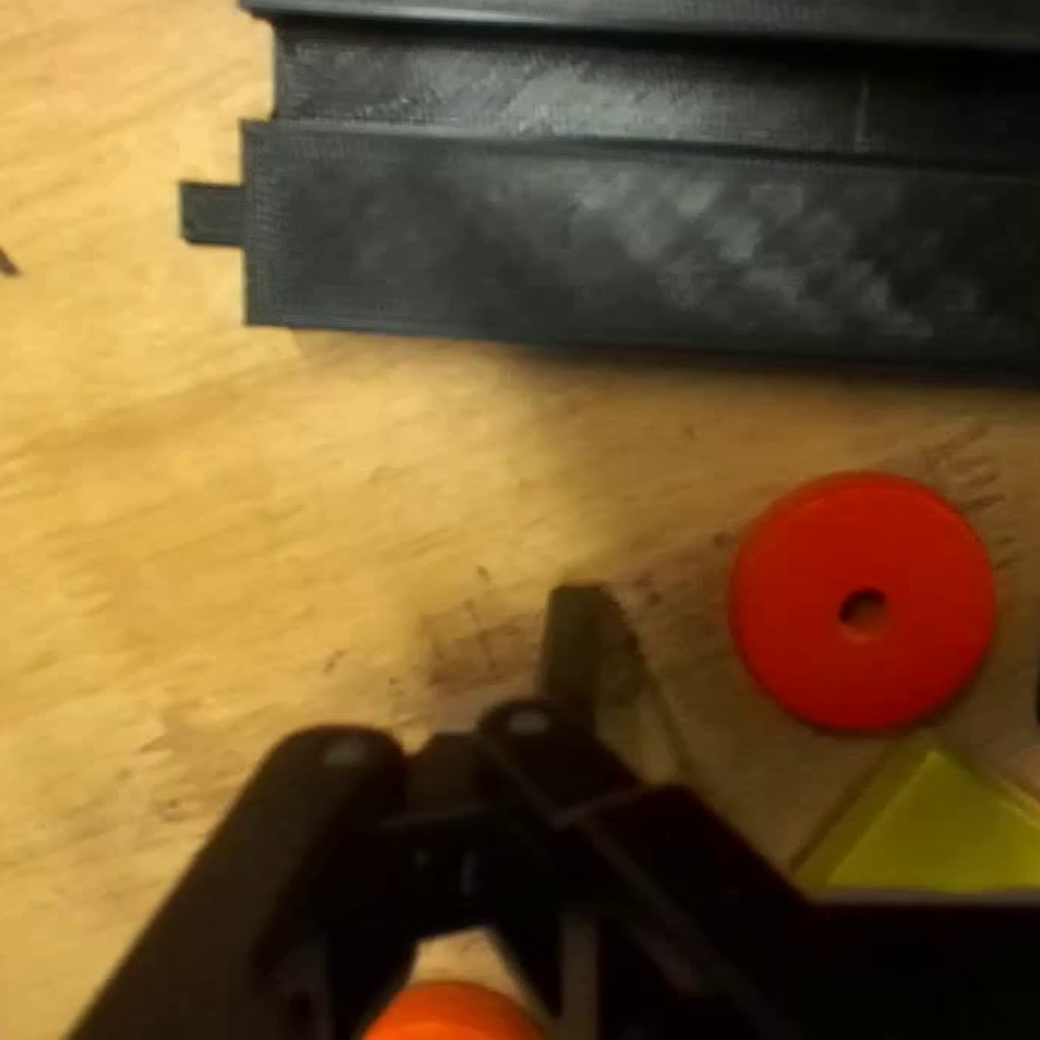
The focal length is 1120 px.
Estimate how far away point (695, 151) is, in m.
0.134
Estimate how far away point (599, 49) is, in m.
0.140
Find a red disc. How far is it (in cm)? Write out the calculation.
Pixel: (864, 578)
Edge pixels: (730, 601), (995, 601)
Size in the image = 995 - 730 = 265 px
True size: about 3.6 cm
Depth = focal length * true size / size in the image = 1120 * 3.6 / 265 = 15.2 cm
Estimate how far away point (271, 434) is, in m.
0.158
